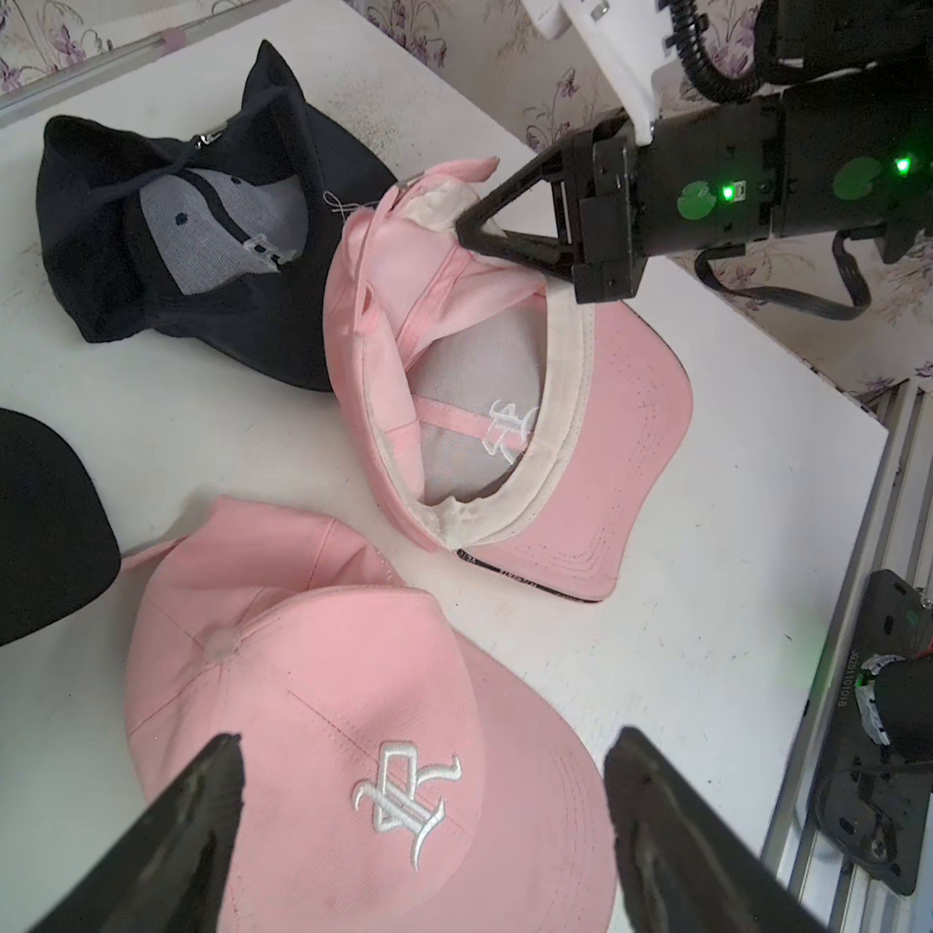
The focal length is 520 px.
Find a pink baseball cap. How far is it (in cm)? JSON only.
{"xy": [427, 818], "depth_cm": 23.6}
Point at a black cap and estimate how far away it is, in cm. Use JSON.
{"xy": [100, 205], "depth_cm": 29.7}
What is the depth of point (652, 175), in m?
0.232
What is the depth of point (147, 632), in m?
0.231
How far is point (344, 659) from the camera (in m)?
0.248
